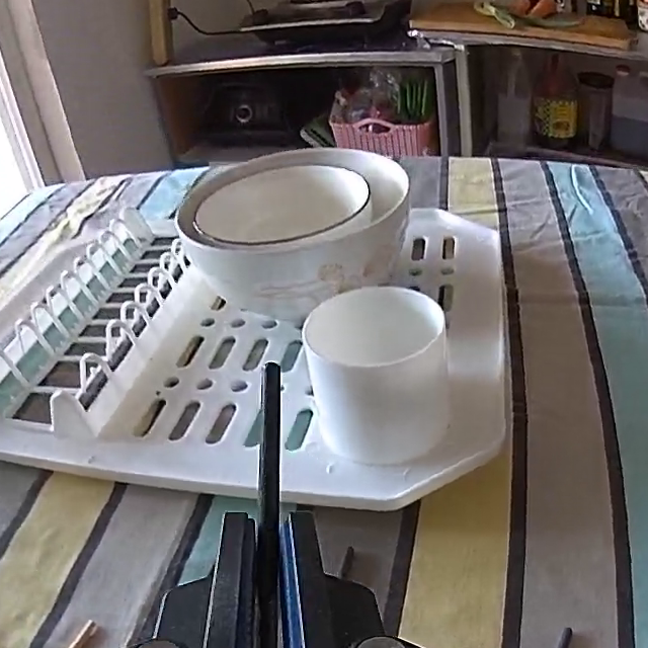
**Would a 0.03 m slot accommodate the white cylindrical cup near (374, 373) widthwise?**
no

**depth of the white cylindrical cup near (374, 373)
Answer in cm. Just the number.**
26.3

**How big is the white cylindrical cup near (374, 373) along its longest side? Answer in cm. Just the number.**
9.1

